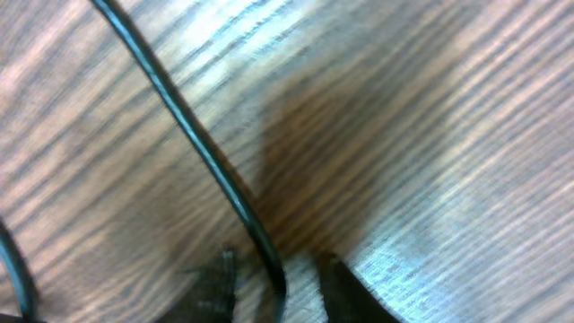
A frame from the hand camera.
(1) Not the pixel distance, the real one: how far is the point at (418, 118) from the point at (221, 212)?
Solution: Straight line: 67 mm.
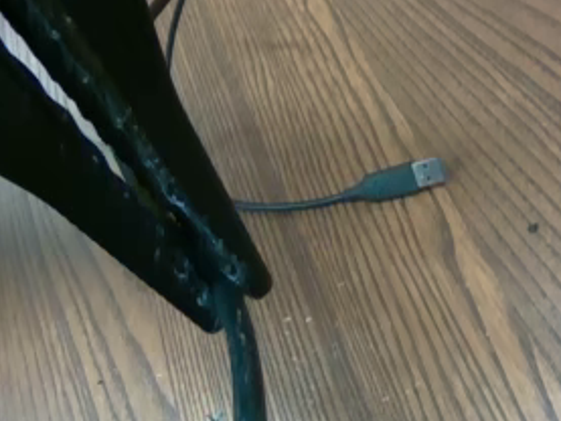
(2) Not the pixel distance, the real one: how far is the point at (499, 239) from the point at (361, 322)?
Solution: Straight line: 72 mm.
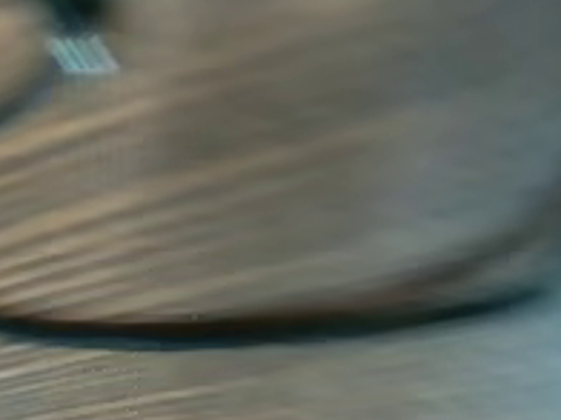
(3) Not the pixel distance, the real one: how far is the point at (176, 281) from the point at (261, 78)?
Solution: Straight line: 47 mm.
